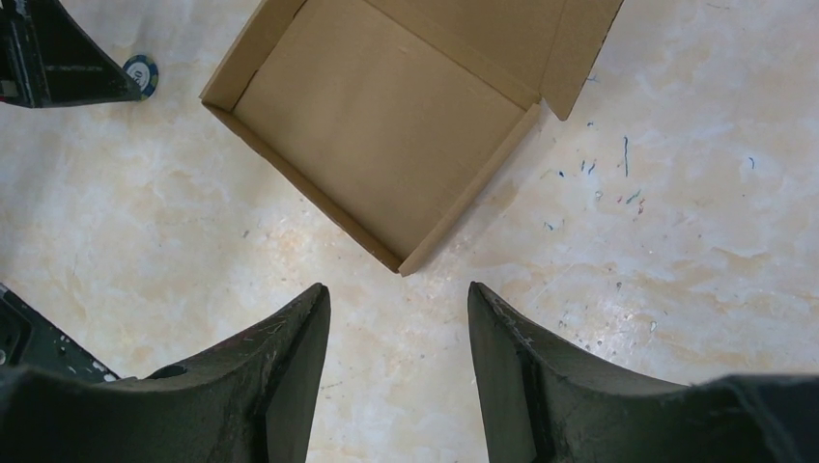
Operator: Relative to the gripper in the camera image, which side does the blue poker chip seen at [140, 68] occupy, left or right?
(1) left
(2) right
Robot: 1
Operator: If the gripper must move away from the blue poker chip seen at [140, 68], should it shift right or left in this view?
(1) right
(2) left
Robot: 1
